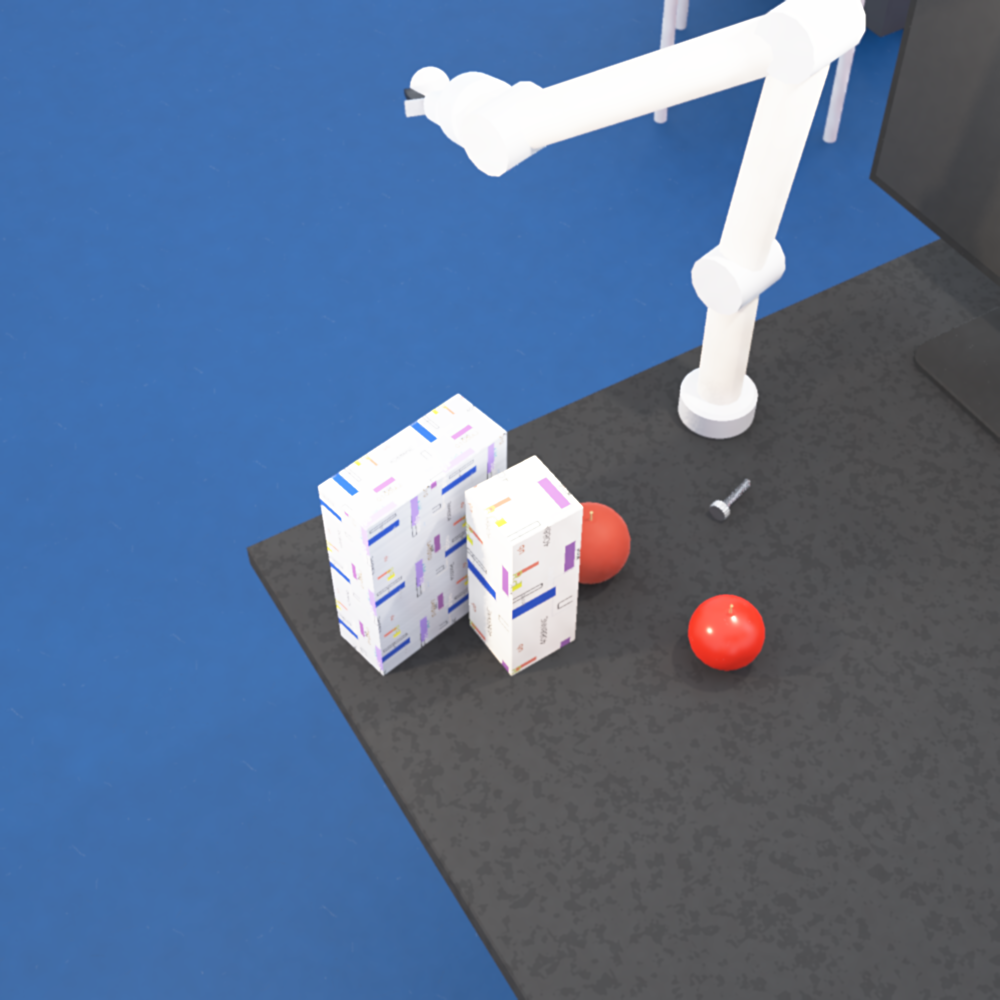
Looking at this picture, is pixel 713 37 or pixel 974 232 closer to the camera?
pixel 713 37

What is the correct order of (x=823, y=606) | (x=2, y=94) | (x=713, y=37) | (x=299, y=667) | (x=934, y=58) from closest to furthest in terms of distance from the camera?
(x=713, y=37) → (x=823, y=606) → (x=934, y=58) → (x=299, y=667) → (x=2, y=94)

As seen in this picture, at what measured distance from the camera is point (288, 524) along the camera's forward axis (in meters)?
2.597

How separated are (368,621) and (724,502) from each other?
0.386 m

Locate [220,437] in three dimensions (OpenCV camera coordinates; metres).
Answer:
(-0.517, -0.116, 2.729)

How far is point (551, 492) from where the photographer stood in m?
1.222

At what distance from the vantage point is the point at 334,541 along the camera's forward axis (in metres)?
1.242

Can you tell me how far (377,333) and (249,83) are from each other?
2.965 feet

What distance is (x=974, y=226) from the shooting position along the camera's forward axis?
1532mm

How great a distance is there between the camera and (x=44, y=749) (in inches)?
90.96

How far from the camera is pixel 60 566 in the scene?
2540 mm

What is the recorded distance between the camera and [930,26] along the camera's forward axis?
147.1 cm

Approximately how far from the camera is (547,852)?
1.225 metres

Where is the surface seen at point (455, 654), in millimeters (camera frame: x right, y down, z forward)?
(-41, 141, 1351)

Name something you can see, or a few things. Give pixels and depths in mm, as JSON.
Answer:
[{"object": "box", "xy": [523, 563], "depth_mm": 1216}]

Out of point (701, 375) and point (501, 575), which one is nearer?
point (501, 575)

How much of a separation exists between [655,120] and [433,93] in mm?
1989

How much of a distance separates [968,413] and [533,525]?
0.580m
